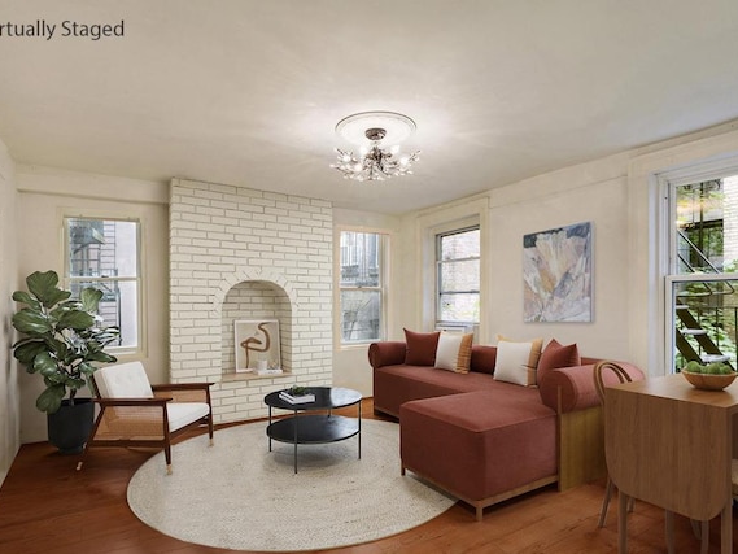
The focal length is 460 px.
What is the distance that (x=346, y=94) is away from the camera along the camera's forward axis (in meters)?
2.64

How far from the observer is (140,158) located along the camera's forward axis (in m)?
3.97

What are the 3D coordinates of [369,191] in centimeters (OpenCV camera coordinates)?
(0, -95, 511)

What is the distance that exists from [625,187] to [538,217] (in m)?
0.87

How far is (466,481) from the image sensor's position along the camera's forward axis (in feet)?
8.87

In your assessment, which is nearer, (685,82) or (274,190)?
(685,82)

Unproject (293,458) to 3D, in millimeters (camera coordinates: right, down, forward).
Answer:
(-602, 1459, 3709)

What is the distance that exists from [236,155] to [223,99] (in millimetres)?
1127

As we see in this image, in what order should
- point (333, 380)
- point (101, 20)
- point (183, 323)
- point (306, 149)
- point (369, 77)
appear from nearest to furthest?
point (101, 20) → point (369, 77) → point (306, 149) → point (183, 323) → point (333, 380)

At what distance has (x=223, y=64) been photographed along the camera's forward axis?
7.63 ft

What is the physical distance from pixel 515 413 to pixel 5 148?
429cm

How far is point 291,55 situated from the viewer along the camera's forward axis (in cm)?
223

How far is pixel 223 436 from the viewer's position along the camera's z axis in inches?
171

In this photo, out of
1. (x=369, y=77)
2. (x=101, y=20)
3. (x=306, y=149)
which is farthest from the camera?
(x=306, y=149)

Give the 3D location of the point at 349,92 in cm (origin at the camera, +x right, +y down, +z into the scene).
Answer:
(-11, -105, 263)

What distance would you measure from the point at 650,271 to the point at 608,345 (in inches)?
27.7

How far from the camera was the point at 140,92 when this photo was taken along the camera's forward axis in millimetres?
2654

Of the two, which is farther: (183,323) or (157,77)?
(183,323)

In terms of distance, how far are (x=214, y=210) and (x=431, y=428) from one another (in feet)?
10.6

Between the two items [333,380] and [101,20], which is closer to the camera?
[101,20]

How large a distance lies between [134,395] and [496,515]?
9.58 ft

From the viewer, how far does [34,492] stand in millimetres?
3164

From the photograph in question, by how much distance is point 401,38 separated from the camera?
2081 mm
